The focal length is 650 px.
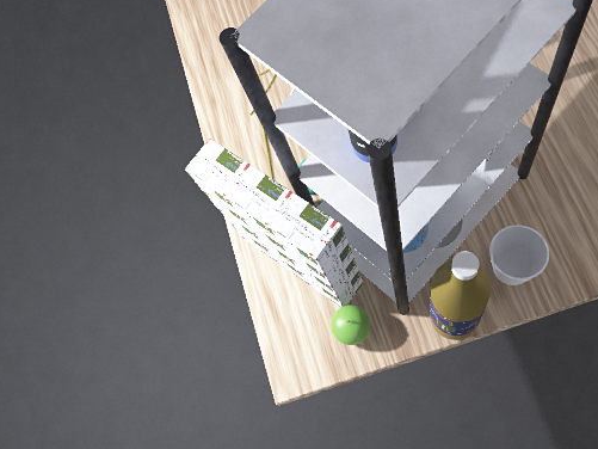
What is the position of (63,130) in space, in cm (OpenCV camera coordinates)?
(-75.8, -30.2, 209.5)

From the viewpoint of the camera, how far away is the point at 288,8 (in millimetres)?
546

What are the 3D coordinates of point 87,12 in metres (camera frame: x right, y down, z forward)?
(-0.733, -0.735, 2.241)

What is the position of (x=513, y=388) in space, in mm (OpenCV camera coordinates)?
(524, 400, 1606)

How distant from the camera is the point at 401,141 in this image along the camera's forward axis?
648 mm

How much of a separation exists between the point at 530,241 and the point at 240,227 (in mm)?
442

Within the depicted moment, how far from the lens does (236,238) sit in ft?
3.709

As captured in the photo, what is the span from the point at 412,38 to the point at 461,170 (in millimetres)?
298

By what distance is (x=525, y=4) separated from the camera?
674 mm

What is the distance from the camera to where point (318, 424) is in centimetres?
166.1

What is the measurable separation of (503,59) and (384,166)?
246mm

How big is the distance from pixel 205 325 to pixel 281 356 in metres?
0.784

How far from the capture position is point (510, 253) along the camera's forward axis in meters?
1.034

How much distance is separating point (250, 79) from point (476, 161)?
0.323 metres

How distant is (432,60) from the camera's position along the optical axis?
50.6 cm

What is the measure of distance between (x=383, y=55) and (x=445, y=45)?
0.049 meters

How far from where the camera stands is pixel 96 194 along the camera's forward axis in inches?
78.60

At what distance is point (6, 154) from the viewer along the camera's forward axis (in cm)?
210.5
